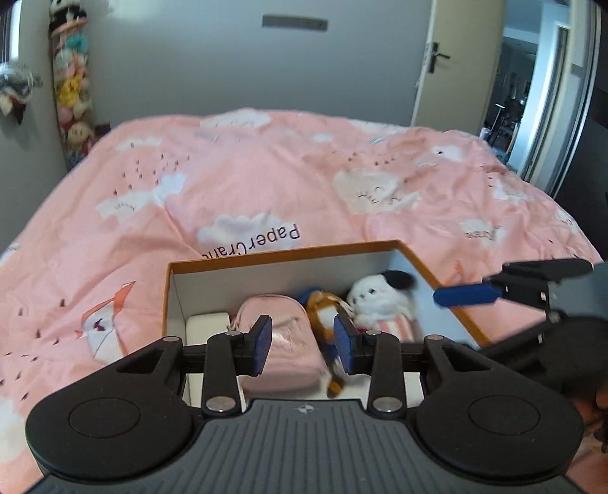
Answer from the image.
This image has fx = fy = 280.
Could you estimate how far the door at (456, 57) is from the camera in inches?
roughly 59.2in
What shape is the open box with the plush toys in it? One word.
Rectangular
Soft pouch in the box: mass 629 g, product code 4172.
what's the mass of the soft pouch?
The soft pouch has a mass of 629 g.
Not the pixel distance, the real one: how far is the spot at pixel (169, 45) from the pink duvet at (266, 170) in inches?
roughly 63.1in
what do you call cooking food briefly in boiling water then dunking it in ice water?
Blanching
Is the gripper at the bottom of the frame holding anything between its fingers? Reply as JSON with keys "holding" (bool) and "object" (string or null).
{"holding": false, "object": null}
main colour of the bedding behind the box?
Light pink
